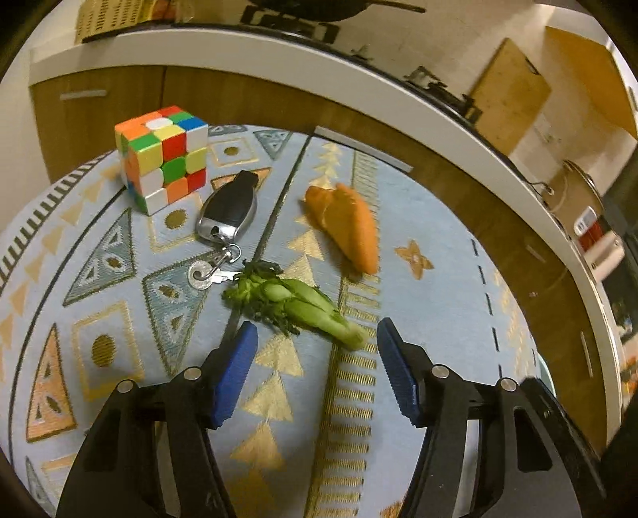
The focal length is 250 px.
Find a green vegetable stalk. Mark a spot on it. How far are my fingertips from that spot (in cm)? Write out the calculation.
Where the fingertips would meet: at (318, 328), depth ≈ 13.1 cm
Green vegetable stalk: at (286, 305), depth ≈ 12.9 cm
Ahead = object depth - fingertip depth = 12.9 - 13.1 = -0.2 cm
Right of the fingertips ≈ -1.7 cm
Down from the fingertips ≈ -1.3 cm
Total distance = √(ahead² + right² + down²) = √((-0.2)² + (-1.7)² + (-1.3)²) = 2.1 cm
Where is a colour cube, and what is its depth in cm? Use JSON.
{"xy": [162, 144], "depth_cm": 11.4}
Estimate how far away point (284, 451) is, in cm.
9.6
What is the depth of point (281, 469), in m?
0.089
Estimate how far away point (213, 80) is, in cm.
22.0
